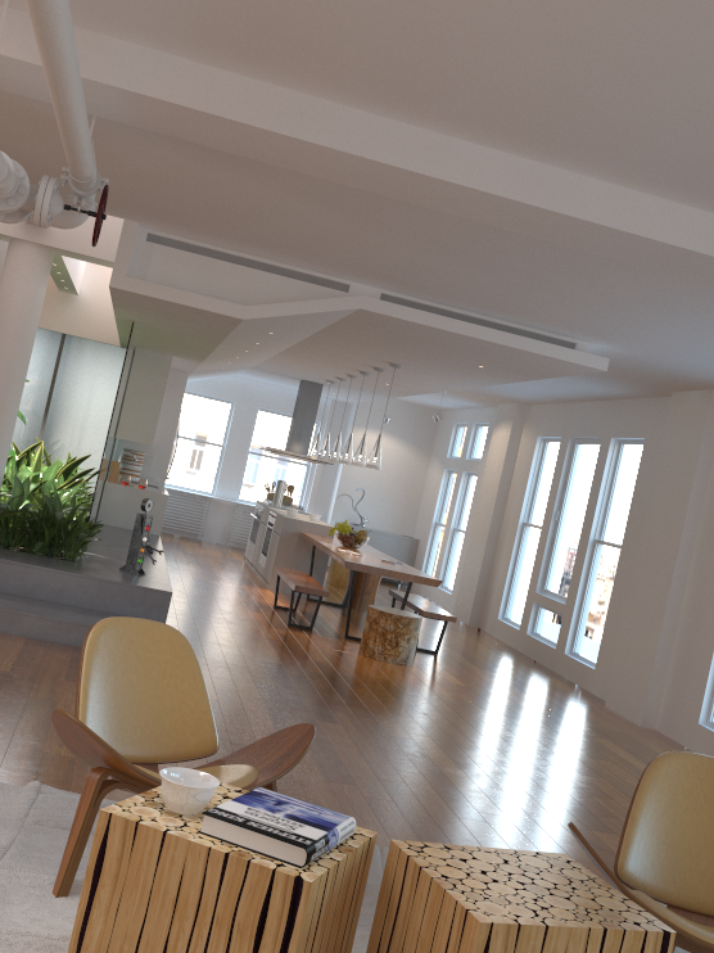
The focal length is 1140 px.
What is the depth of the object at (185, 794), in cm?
282.3
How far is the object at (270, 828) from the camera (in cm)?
279.0
